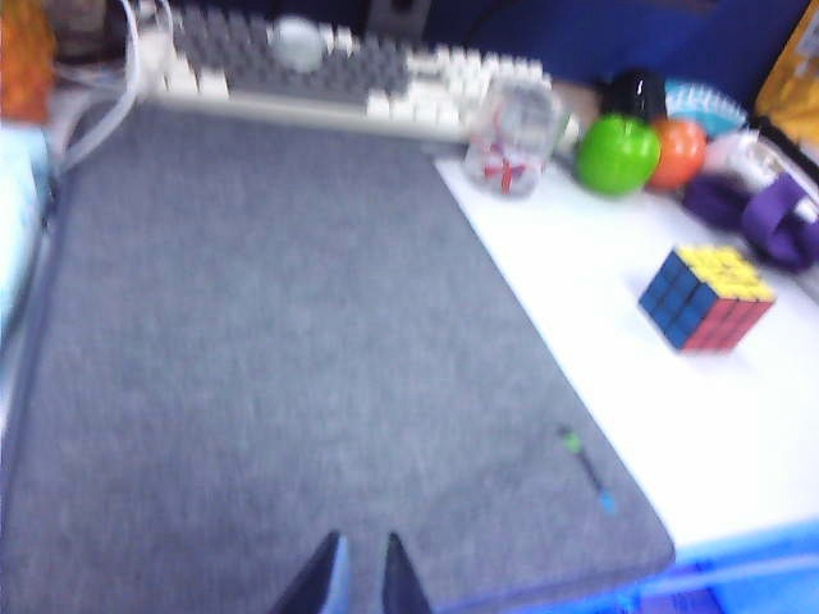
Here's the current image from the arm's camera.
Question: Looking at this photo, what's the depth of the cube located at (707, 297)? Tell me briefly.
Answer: 41.0 centimeters or so.

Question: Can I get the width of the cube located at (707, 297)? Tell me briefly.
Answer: I'd say 8.2 centimeters.

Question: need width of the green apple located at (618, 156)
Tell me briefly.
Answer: 7.7 centimeters wide.

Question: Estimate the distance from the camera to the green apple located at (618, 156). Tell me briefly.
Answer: About 57.2 centimeters.

